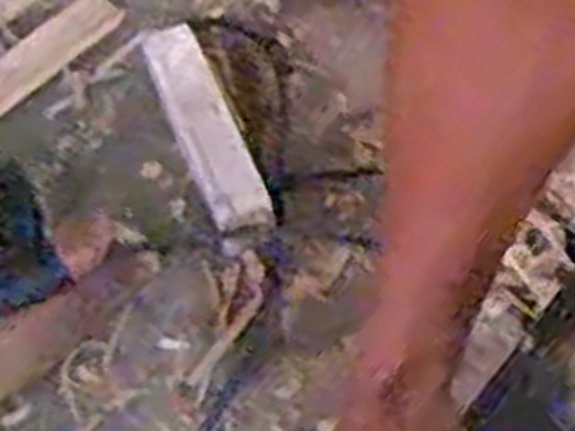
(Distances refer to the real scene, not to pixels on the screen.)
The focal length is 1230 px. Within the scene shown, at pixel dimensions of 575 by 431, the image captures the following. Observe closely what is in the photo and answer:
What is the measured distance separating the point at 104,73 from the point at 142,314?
23.7cm

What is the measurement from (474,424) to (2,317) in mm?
326

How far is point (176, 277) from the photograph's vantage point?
2.894 ft

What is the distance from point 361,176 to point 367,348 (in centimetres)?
14.2

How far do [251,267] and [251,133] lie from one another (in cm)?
11.5

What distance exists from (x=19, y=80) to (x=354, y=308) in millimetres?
346

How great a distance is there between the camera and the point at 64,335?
86.0 centimetres

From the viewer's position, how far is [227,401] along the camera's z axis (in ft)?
2.74

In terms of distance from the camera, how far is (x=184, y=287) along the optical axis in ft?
2.89

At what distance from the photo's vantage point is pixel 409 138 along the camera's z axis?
0.92m

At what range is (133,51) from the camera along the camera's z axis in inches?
40.22

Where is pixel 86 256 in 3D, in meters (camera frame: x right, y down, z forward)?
(-0.137, 0.028, 0.869)

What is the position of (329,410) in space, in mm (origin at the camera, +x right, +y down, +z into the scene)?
(28, 129, 814)

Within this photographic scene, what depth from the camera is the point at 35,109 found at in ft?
3.26

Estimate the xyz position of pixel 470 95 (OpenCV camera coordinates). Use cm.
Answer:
(14.1, -9.3, 93.7)

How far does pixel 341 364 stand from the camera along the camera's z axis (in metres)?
0.83

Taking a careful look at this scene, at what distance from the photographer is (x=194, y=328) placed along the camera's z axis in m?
0.87
